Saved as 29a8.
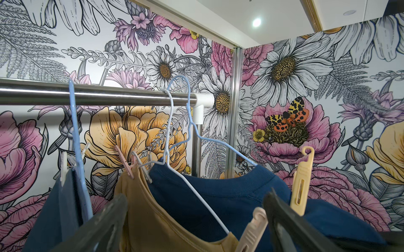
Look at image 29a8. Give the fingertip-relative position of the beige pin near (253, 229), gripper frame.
right: 4.8 centimeters, down: 4.5 centimeters and forward: 0.8 centimeters

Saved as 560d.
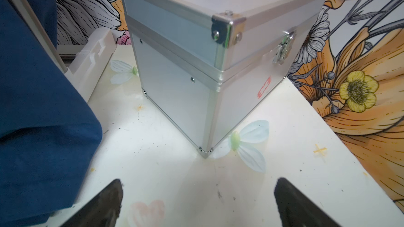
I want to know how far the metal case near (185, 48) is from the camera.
13.3 centimeters

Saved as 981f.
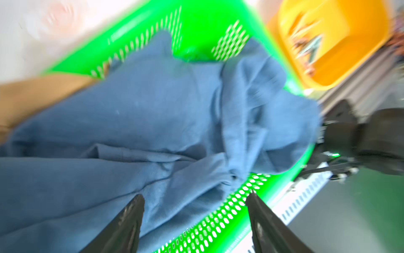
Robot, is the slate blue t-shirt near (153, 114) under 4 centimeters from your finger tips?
no

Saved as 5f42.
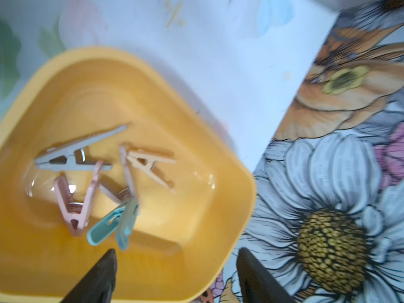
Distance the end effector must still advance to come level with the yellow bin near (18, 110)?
2.2 centimeters

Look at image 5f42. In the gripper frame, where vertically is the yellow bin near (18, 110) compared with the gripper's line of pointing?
up: 7.0 centimeters

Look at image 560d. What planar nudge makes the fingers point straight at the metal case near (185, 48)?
left: 1.3 centimeters and up: 6.3 centimeters

